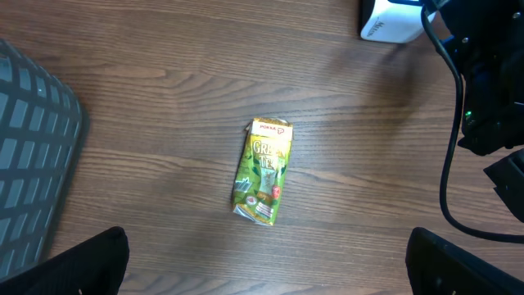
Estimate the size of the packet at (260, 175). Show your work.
True size ~ 13.3 cm
Edge pixels: (251, 220), (272, 118)
Apparent size = sqrt((272 - 251)**2 + (220 - 118)**2) = 104 px
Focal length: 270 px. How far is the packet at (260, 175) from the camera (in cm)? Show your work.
Distance = focal length * true size / apparent size = 270 * 13.3 / 104 = 34.5 cm
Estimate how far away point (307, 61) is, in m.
0.404
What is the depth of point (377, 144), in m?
0.403
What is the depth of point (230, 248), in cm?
37.0
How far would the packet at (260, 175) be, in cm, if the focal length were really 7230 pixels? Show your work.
Distance = focal length * true size / apparent size = 7230 * 13.3 / 104 = 924.6 cm
